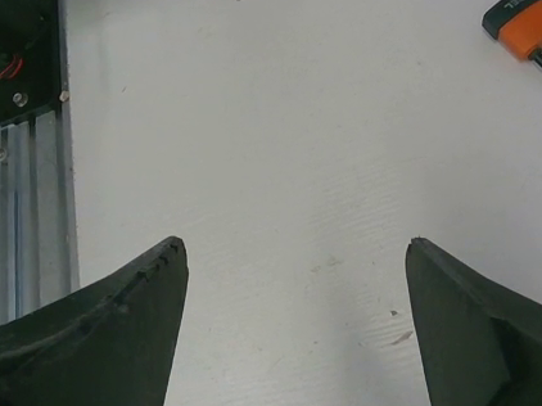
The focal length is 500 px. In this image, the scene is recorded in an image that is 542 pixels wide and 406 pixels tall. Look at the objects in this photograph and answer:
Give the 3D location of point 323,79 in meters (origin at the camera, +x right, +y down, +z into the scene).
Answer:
(0.041, -0.098, 0.392)

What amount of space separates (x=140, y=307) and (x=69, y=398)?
32 millimetres

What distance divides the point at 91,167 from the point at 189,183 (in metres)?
0.10

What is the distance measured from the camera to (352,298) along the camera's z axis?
0.33 meters

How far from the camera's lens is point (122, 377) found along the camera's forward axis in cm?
9.8

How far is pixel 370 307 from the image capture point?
32.7 cm

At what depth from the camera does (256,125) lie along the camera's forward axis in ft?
1.31

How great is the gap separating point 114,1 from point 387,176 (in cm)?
33.1

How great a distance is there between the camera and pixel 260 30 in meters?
0.43

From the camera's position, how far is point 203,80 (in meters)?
0.43

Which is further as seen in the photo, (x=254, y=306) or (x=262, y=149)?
(x=262, y=149)

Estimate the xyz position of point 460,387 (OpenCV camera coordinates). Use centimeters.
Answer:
(3.9, 3.8, 10.0)

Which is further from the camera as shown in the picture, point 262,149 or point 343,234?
point 262,149

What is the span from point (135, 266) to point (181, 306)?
28 millimetres

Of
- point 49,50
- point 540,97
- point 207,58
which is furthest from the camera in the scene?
point 49,50

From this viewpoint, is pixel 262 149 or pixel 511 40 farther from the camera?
pixel 262 149

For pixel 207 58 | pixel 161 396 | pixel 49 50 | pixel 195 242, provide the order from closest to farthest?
pixel 161 396 → pixel 195 242 → pixel 207 58 → pixel 49 50

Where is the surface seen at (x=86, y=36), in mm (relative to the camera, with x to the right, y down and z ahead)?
(-180, -163, 494)

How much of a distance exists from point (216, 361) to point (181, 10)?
312mm

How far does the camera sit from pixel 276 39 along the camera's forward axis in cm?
41.8

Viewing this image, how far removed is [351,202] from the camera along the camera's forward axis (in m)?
0.35

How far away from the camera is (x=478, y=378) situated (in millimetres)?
90

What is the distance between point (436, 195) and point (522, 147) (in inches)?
2.59
